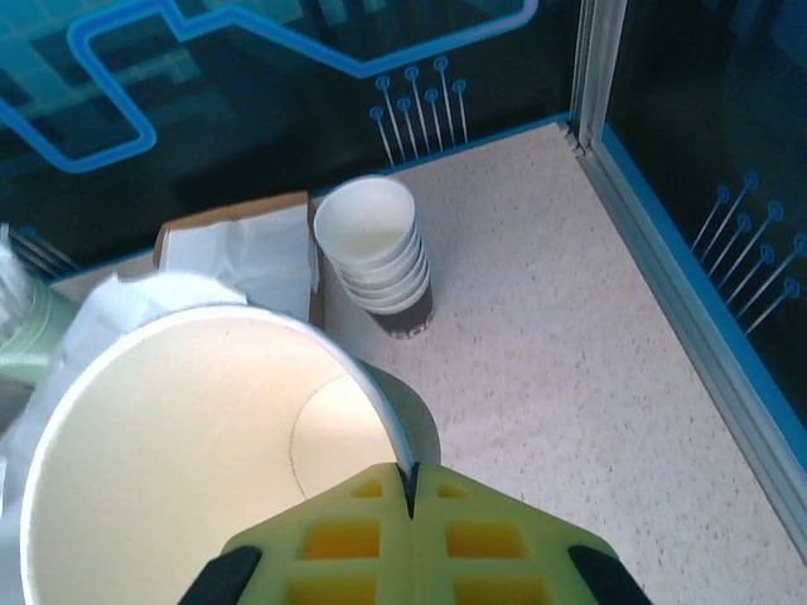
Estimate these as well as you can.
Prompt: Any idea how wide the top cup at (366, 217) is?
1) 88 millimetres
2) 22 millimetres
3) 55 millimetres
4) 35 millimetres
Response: 1) 88 millimetres

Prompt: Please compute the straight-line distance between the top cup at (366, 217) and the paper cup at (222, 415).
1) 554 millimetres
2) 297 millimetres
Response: 2) 297 millimetres

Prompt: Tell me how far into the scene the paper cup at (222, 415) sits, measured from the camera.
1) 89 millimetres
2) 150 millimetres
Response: 2) 150 millimetres

